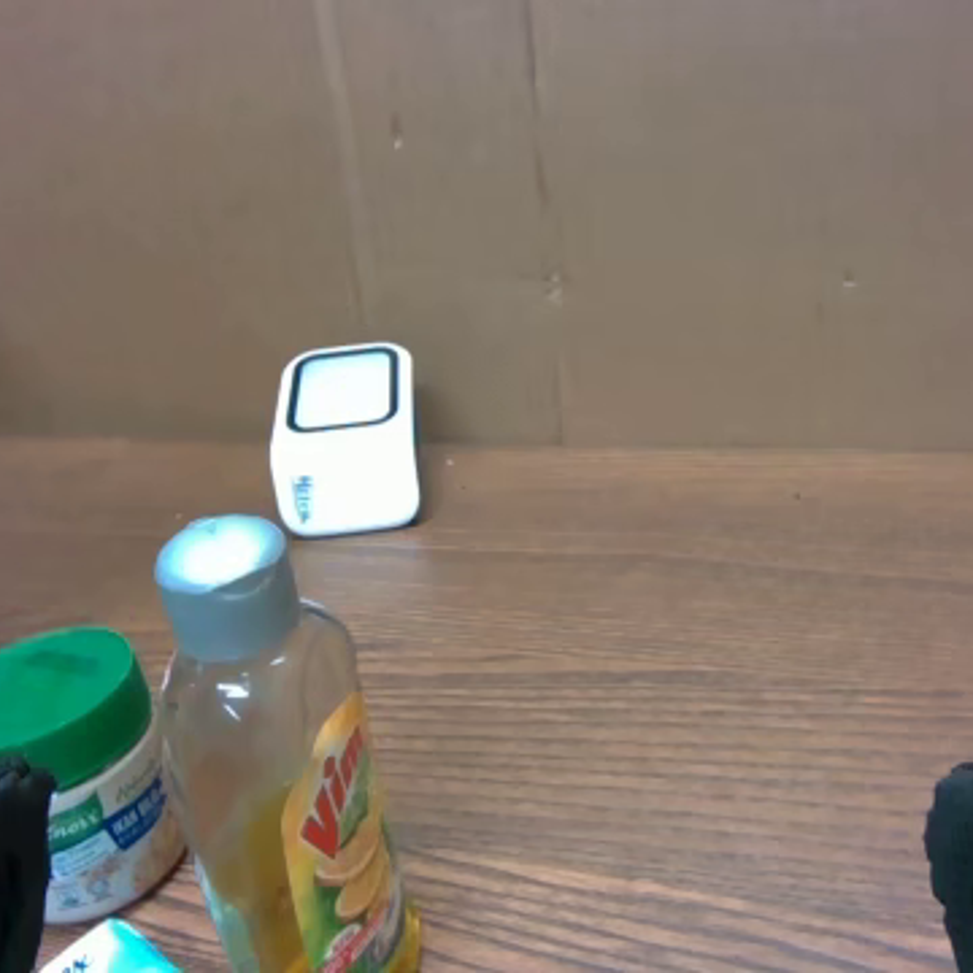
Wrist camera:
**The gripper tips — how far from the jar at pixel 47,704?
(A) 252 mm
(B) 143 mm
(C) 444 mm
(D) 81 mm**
A

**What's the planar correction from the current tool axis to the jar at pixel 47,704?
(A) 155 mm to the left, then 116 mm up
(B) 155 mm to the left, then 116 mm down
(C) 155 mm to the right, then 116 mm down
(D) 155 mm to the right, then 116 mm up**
B

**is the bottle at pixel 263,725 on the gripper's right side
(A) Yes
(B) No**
B

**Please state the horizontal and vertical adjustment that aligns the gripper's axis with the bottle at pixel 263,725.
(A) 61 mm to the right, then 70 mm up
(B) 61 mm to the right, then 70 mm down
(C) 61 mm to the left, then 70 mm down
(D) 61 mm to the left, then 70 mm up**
C

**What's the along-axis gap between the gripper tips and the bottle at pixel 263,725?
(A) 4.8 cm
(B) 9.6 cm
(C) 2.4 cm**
B

